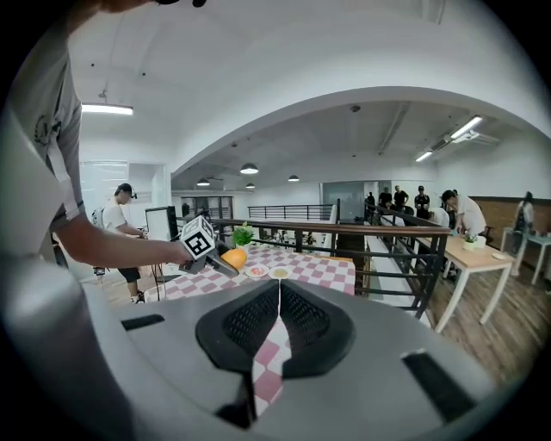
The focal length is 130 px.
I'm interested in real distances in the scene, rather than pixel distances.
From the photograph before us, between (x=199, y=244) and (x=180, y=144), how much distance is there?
356.9 cm

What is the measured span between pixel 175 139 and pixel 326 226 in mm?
4118

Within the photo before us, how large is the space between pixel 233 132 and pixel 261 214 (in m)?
6.385

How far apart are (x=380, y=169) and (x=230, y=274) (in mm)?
6817

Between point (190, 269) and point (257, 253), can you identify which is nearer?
point (190, 269)

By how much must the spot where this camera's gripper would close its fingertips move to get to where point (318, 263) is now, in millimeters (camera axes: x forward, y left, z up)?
(782, -283, -280)

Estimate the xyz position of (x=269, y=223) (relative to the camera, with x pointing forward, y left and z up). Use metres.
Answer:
(1.397, 0.125, -0.062)

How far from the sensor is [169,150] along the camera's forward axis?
2509mm

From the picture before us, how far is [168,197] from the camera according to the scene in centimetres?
264.9

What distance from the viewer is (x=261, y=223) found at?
4.718 ft

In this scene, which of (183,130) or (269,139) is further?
(269,139)

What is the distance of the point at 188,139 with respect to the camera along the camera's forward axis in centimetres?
217.4

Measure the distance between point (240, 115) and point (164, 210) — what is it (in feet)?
4.745

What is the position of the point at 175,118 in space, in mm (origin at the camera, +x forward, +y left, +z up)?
(2351, 2775, 2618)

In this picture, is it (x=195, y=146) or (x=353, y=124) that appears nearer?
(x=195, y=146)

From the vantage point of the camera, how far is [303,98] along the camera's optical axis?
95.2 cm

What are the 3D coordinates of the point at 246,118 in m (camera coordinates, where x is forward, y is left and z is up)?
(1.305, 0.405, 1.185)

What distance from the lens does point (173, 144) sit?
100.73 inches

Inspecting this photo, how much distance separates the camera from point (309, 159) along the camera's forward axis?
19.777 feet

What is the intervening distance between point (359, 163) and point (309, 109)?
17.797 ft

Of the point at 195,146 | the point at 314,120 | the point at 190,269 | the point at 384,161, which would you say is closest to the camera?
the point at 190,269

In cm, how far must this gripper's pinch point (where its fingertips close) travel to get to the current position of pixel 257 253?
107.1

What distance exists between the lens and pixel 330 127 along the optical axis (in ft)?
11.032

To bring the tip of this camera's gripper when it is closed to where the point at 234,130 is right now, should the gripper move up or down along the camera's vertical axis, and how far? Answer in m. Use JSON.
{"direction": "up", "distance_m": 1.162}

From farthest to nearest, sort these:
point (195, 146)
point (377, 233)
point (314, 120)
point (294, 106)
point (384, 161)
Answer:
point (384, 161)
point (314, 120)
point (195, 146)
point (294, 106)
point (377, 233)

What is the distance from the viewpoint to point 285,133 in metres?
3.760

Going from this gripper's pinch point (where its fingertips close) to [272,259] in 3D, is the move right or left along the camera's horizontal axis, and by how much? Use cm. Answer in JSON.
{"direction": "left", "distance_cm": 5.8}
